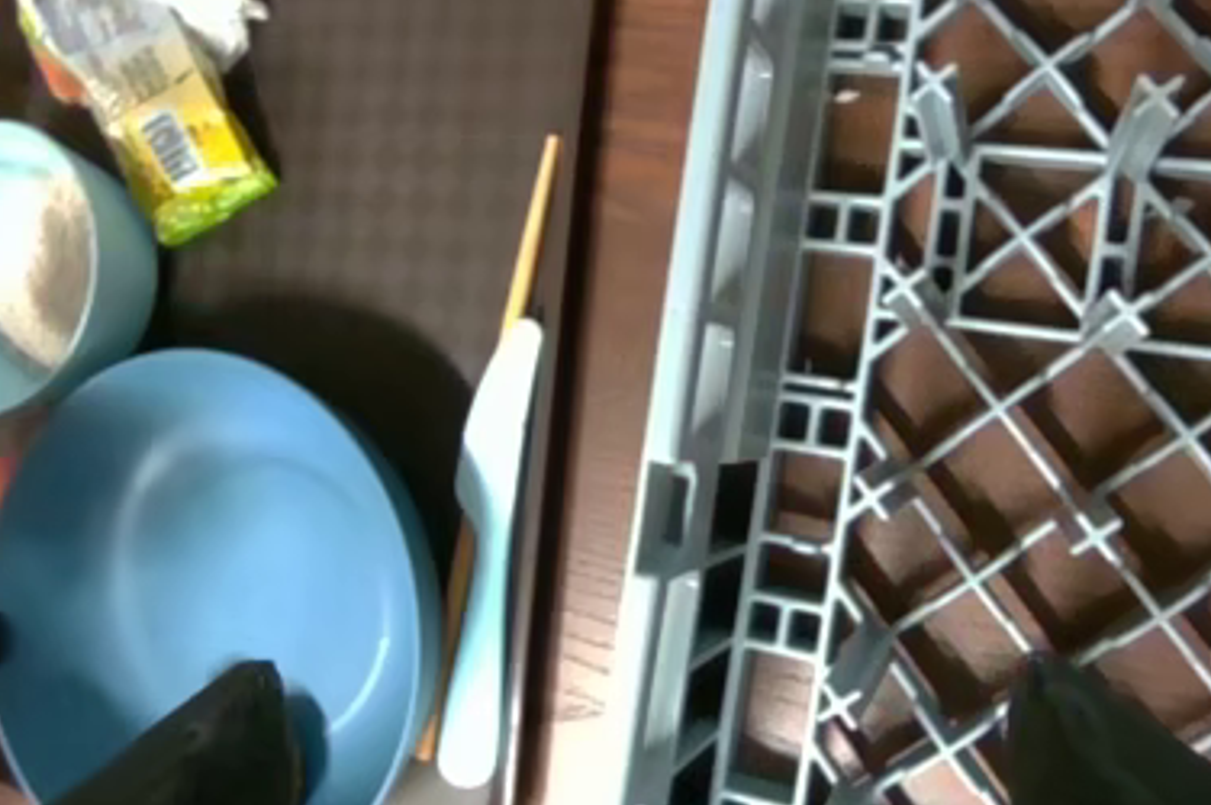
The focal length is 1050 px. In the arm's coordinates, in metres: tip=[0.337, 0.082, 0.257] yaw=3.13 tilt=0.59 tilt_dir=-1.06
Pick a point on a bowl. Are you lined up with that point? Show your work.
Bowl: pixel (204, 545)
Going straight down, the gripper lands at: (914, 526)
Error right in the image ≈ -0.286 m
Error up in the image ≈ -0.016 m
Image right, in the arm's axes = (cos(yaw), sin(yaw)) = (cos(3.13), sin(3.13)) = (-1.000, 0.012)
Image up, in the arm's axes = (-sin(yaw), cos(yaw)) = (-0.012, -1.000)
Move = error right × image right + error up × image up = -0.286 × (-1.000, 0.012) + (-0.016) × (-0.012, -1.000) = (0.286, 0.013) m
Target = tip + move = (0.337, 0.082) + (0.286, 0.013) = (0.623, 0.095) m
Length of the move = √(0.286² + 0.013²) = 0.286 m
Lined up (within 0.02 m)? 0.286 ≥ 0.02, so no
